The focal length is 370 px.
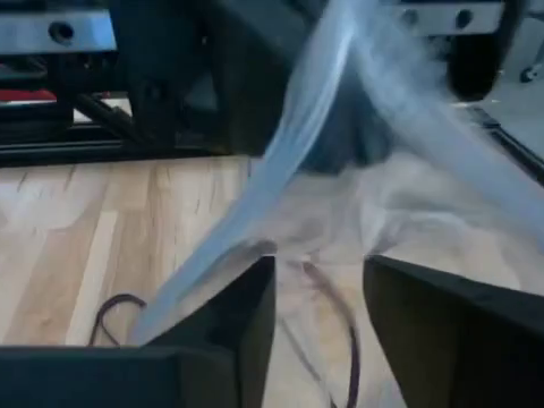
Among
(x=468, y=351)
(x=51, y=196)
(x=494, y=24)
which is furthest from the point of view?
(x=51, y=196)

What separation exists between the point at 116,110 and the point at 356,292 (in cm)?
33.6

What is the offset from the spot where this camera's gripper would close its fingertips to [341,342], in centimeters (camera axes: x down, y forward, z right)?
(9.0, 17.6, 4.0)

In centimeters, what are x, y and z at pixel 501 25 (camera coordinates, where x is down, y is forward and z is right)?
(-6.3, 12.5, 8.1)

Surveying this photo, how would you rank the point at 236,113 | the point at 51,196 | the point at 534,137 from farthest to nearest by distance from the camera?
the point at 534,137, the point at 51,196, the point at 236,113

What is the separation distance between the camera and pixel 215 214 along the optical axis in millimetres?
394

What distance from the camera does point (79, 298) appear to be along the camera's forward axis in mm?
308

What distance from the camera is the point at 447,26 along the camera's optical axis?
0.411 ft

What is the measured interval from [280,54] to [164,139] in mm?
58

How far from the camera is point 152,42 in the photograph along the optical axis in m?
0.10

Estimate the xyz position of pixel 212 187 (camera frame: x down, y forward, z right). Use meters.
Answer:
(-0.019, 0.432, -0.069)

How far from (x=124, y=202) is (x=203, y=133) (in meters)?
0.34

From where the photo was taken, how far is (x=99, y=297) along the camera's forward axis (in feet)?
1.01

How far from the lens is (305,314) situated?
303 mm

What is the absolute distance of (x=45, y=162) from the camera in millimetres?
451

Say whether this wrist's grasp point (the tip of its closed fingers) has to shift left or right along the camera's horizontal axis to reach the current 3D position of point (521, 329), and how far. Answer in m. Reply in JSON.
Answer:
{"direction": "right", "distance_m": 0.020}

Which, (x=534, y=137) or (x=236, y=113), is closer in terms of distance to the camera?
(x=236, y=113)

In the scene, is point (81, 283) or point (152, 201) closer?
point (81, 283)

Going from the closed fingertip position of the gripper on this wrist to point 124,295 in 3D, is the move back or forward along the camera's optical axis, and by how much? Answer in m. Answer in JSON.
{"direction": "forward", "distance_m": 0.203}

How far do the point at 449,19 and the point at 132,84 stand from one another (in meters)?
0.11

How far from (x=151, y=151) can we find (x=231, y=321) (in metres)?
0.43

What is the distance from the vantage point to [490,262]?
0.35m

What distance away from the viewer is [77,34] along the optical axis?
108 millimetres

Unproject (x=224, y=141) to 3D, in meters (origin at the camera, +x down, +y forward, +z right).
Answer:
(-0.016, 0.094, -0.012)

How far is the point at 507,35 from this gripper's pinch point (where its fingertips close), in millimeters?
106

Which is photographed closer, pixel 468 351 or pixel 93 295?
pixel 468 351

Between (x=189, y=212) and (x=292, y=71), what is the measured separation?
348mm
